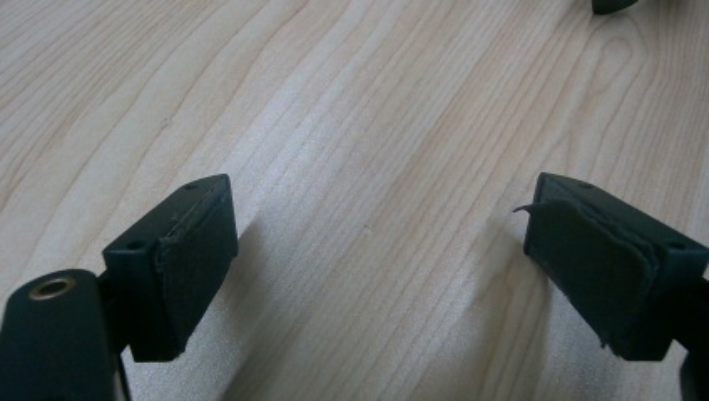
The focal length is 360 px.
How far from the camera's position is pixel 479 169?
0.111 metres

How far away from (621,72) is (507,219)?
7.5cm

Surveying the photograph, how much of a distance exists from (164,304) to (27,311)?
1.9cm

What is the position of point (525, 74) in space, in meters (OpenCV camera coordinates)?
(0.060, -0.045, 0.127)

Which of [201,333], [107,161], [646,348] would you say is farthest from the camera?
[107,161]

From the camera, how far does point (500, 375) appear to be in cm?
8.7

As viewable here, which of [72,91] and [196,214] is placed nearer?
[196,214]

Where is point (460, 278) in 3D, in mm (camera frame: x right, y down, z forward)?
(28, 21, 97)

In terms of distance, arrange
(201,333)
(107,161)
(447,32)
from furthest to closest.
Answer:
(447,32), (107,161), (201,333)

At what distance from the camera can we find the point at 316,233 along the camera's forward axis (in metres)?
0.103

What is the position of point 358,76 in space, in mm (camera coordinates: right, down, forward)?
(1, -44, 127)

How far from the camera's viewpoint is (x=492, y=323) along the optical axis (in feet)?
0.301

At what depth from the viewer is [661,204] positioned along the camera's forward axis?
10.5cm

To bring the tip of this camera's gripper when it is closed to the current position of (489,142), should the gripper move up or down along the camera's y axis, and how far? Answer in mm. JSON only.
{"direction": "up", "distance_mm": 20}

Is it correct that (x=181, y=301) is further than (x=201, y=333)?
No

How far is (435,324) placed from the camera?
0.301 feet

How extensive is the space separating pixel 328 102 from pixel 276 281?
0.201ft

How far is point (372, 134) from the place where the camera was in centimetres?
11.7

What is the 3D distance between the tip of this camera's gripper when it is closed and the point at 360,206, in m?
0.010

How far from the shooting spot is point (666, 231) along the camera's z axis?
6.4 centimetres

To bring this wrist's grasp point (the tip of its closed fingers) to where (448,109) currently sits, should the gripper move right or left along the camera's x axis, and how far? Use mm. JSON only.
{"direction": "right", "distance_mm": 21}

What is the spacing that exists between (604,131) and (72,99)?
178mm

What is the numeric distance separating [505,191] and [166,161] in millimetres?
104

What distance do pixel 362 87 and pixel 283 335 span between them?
8.3cm

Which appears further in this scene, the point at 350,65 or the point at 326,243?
the point at 350,65

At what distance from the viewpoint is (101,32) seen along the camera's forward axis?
5.40 inches

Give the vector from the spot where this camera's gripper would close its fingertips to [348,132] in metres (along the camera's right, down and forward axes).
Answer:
(-0.012, -0.024, 0.005)
